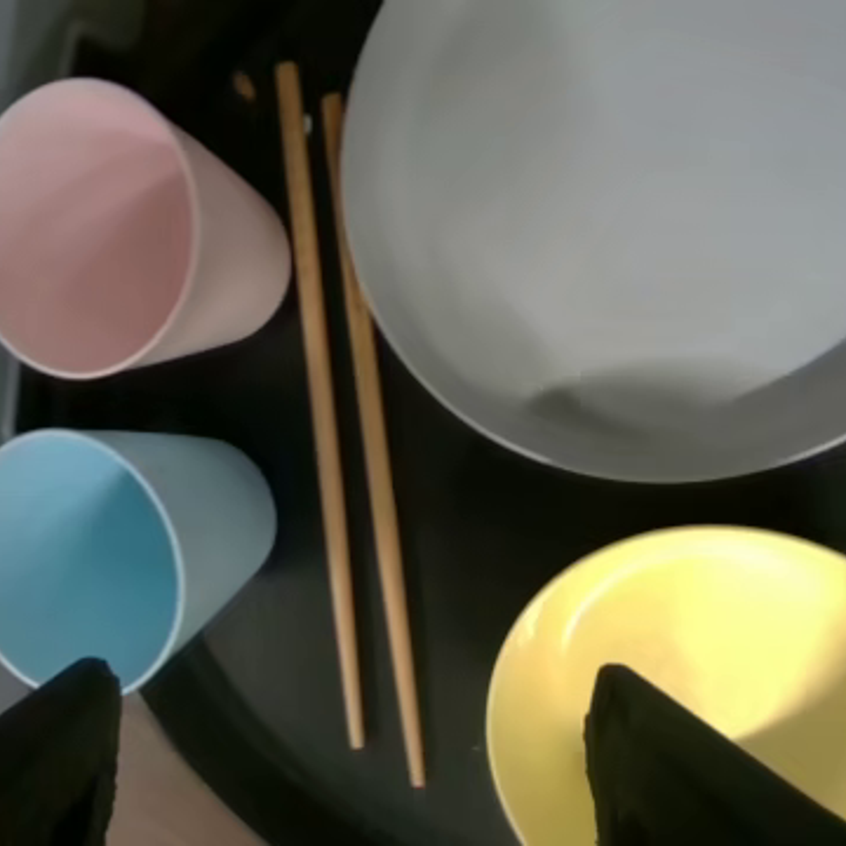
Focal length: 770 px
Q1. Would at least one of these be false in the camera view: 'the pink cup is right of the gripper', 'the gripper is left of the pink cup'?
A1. yes

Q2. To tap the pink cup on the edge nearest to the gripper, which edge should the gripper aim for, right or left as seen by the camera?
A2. right

